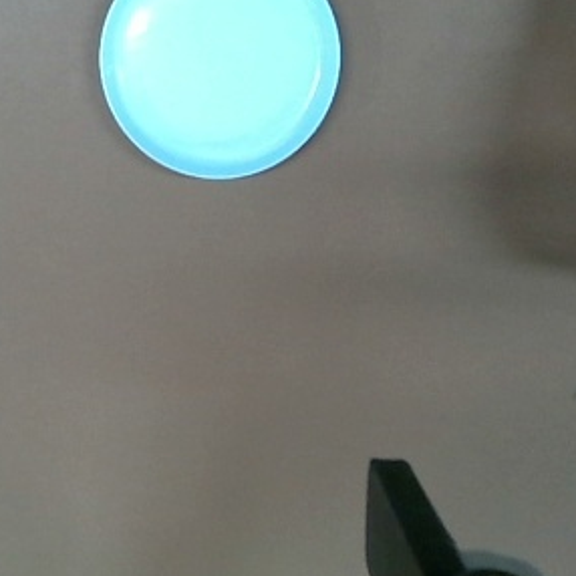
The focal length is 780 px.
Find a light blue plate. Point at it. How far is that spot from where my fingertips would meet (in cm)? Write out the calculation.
Where the fingertips would meet: at (136, 503), depth ~ 16.4 cm
Light blue plate: at (222, 39), depth ~ 61.1 cm
Forward = object depth - fingertip depth = 61.1 - 16.4 = 44.7 cm
Right of the fingertips ~ 3.9 cm
Down from the fingertips ~ -19.4 cm
Total distance = sqrt(forward**2 + right**2 + down**2) = sqrt(44.7**2 + 3.9**2 + (-19.4)**2) = 48.9 cm
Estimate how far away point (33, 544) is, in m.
0.71
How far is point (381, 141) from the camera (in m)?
0.63
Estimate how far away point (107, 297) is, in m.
0.66
